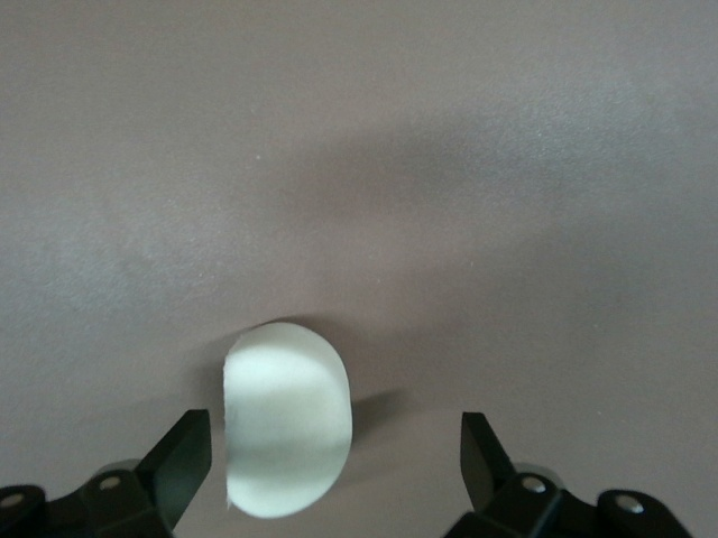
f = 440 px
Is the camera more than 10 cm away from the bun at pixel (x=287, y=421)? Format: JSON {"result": true}
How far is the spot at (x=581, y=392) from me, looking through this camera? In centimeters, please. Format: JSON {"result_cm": 19}
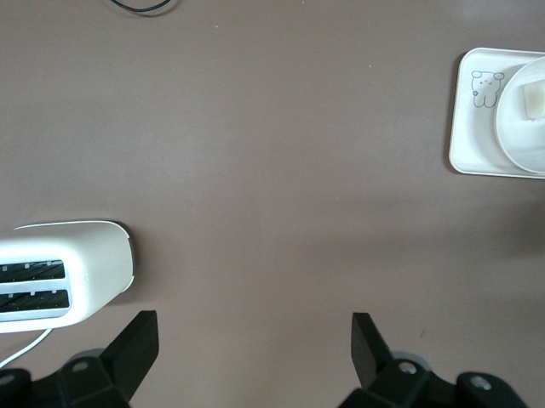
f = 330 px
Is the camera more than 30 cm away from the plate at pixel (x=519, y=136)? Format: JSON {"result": true}
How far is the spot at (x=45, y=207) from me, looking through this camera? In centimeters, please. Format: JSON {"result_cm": 59}
